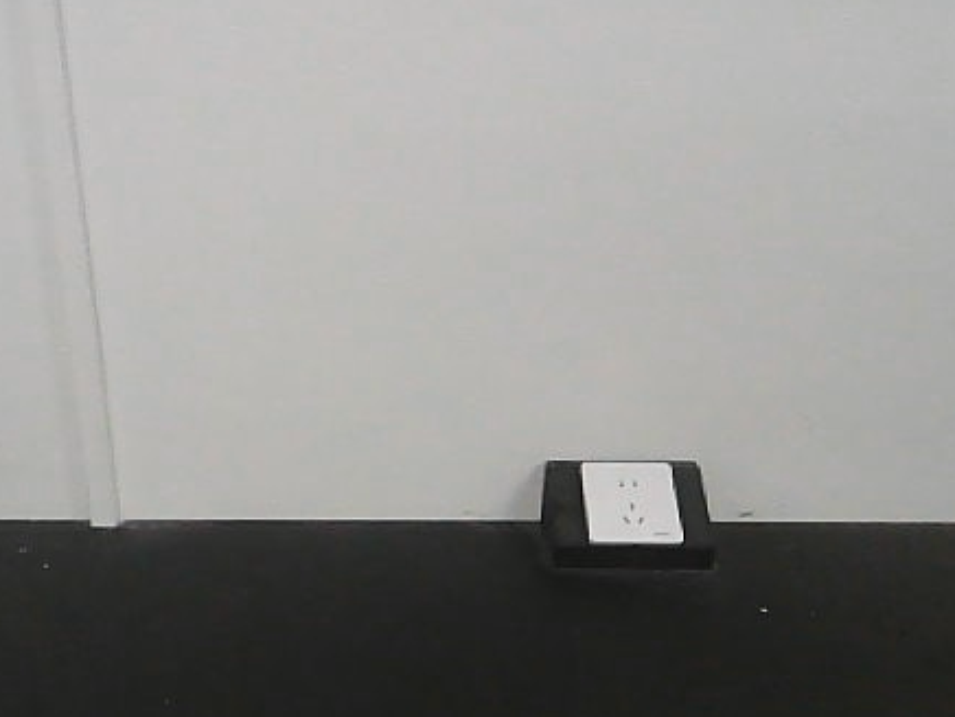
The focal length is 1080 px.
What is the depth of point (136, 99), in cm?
91.4
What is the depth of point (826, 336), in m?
1.002
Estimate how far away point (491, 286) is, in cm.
97.3
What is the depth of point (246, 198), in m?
0.944
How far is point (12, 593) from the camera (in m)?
0.971
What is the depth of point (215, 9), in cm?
88.2
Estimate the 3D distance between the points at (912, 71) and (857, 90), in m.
0.046
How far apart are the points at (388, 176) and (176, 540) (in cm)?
40.1
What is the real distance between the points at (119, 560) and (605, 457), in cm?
47.4
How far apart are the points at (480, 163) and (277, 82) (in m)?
0.186
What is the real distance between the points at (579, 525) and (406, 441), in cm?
18.3
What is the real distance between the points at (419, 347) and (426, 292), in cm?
5.4
